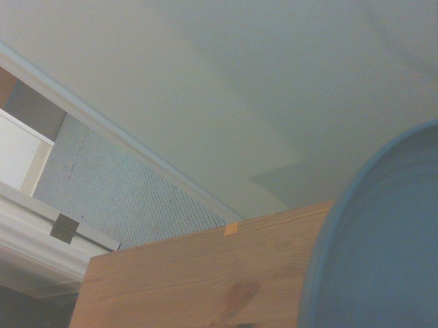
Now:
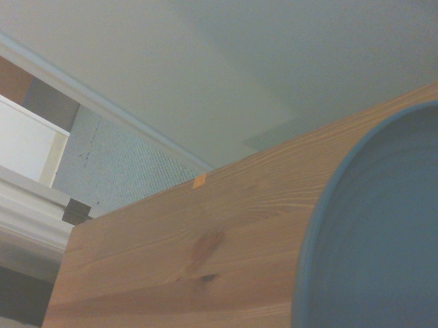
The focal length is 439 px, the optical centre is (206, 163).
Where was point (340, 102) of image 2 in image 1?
[345, 151]
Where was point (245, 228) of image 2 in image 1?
[282, 282]
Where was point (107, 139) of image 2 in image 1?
[94, 152]
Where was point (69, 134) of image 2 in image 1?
[53, 143]
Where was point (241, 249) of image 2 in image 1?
[278, 302]
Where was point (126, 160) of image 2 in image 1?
[114, 176]
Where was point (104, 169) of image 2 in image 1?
[90, 182]
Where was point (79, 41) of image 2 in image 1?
[106, 77]
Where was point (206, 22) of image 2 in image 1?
[232, 72]
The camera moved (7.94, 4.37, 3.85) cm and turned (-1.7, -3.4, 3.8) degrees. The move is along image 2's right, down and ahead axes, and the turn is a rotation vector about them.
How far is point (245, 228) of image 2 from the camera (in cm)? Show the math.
Match in image 1: (282, 282)
Lens distortion: small
Corrected for the turn = (282, 282) rotated by (1.7, 3.4, -3.8) degrees = (316, 263)
Disparity in x = 316 − 245 = 71 px
Pixels from centre = 316 − 206 = 110 px
Depth = (focal length × move right − pixels from centre × move ahead) ÷ disparity = (439 × 7.94 − 110 × 3.85) ÷ 71 = (3485.66 − 423.5) ÷ 71 = 3062.16 ÷ 71 = 43.1 cm
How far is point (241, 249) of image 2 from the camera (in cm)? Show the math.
Match in image 1: (278, 302)
Lens distortion: small
Corrected for the turn = (278, 302) rotated by (1.7, 3.4, -3.8) degrees = (313, 283)
Disparity in x = 313 − 241 = 72 px
Pixels from centre = 313 − 206 = 107 px
Depth = (focal length × move right − pixels from centre × move ahead) ÷ disparity = (439 × 7.94 − 107 × 3.85) ÷ 72 = (3485.66 − 411.95) ÷ 72 = 3073.71 ÷ 72 = 42.7 cm
